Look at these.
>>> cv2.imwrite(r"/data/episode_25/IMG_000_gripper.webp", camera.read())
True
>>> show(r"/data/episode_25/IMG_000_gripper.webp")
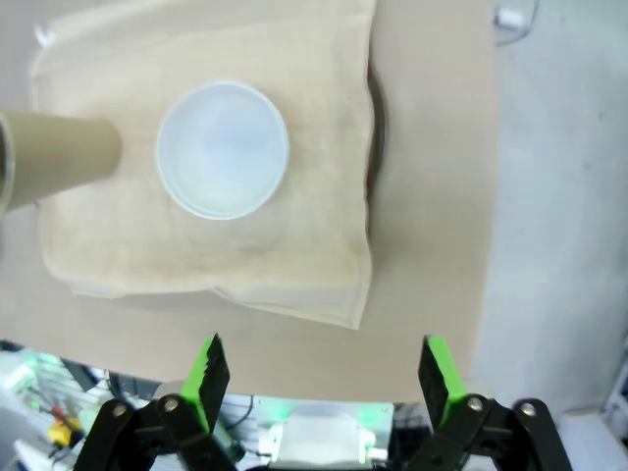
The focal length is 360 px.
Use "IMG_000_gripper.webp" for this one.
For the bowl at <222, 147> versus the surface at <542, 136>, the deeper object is the surface at <542, 136>.
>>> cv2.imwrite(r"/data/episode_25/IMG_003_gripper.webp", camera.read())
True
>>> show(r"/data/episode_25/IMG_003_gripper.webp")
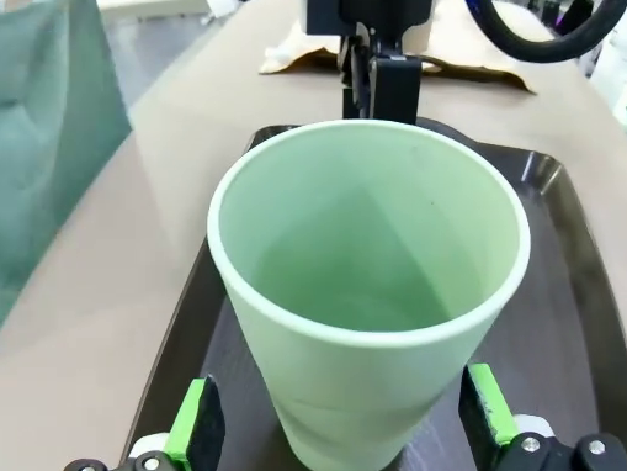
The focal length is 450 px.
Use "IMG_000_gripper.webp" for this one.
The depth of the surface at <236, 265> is 339 millimeters.
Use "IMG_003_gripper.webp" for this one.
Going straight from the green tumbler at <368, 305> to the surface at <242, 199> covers 89 millimeters.
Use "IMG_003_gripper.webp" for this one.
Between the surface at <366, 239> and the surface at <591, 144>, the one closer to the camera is the surface at <366, 239>.
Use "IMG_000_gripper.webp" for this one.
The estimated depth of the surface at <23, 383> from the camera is 620 millimeters.
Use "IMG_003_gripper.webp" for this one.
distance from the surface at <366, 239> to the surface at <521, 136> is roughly 360 millimeters
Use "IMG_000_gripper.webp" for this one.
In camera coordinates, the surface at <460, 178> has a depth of 317 millimeters.
